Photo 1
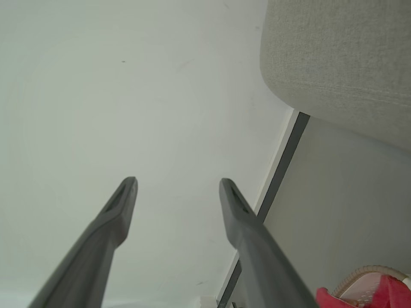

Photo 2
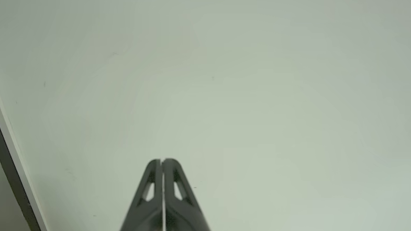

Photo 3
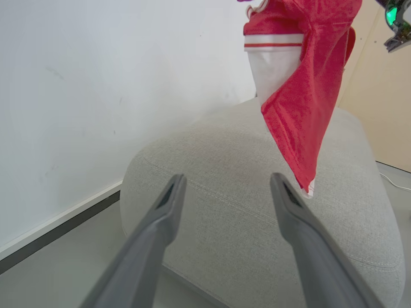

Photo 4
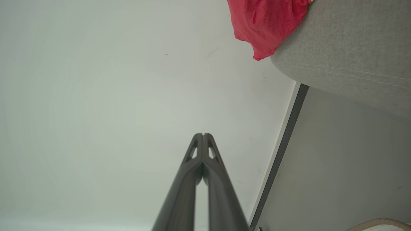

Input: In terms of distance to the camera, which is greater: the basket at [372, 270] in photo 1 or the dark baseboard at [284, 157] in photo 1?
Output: dark baseboard
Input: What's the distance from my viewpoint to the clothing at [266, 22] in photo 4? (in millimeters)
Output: 218
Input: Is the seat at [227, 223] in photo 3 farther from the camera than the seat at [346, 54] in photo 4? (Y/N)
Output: Y.
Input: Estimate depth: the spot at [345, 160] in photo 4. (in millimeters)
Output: 487
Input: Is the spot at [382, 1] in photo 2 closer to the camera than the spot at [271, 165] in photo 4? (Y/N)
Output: Y.
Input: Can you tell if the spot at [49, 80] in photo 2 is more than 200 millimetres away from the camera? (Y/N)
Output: Y.
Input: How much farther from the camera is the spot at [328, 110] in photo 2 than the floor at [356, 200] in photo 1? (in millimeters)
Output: 186
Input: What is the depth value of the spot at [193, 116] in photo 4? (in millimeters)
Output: 685
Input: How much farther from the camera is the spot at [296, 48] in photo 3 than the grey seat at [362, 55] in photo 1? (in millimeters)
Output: 30
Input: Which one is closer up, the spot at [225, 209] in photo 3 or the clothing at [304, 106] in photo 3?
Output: clothing at [304, 106] in photo 3
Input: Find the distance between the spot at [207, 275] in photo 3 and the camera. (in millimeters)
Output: 383
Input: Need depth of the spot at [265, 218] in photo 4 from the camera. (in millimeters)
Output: 940
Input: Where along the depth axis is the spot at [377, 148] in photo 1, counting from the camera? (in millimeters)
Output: 516
